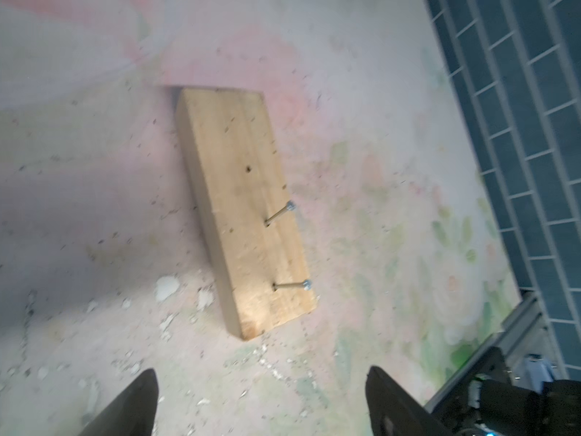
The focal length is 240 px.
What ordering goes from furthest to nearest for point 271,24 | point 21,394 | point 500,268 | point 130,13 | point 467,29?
point 467,29
point 500,268
point 271,24
point 130,13
point 21,394

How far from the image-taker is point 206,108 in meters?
0.207

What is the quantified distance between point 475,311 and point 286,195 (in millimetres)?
416

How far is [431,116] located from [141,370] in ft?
1.861

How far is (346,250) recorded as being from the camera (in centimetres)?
31.5

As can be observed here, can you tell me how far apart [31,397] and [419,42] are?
0.708 metres

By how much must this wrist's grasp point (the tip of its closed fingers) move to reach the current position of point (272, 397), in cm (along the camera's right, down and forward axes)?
(-0.6, 10.6, 13.5)

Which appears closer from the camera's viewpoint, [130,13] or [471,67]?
[130,13]

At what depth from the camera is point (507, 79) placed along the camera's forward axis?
1.780 ft

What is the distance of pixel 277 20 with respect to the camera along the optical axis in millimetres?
329

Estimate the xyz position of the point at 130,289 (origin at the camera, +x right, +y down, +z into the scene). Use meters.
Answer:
(-0.130, 0.054, 0.180)

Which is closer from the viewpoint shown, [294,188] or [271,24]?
[294,188]

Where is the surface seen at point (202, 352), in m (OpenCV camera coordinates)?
(-0.078, 0.110, 0.200)

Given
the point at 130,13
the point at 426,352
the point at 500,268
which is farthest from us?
the point at 500,268

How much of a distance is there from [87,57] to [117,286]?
186 mm

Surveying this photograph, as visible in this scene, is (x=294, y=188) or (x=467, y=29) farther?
(x=467, y=29)

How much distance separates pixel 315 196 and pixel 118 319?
9.14 inches

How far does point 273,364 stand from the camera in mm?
233

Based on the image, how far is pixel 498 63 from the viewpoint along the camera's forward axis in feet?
1.791

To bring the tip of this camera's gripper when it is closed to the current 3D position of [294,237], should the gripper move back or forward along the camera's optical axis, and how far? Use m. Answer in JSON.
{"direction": "forward", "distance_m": 0.138}

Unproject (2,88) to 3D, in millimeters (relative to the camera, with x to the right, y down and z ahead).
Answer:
(-214, -91, 162)

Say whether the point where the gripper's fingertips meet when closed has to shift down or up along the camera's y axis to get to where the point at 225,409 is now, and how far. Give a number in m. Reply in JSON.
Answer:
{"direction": "down", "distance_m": 0.102}

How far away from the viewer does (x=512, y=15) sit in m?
0.521

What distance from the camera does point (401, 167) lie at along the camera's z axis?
413 mm

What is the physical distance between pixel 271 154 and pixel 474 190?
476 millimetres

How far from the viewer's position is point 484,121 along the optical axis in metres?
0.580

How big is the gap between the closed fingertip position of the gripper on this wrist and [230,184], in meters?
0.146
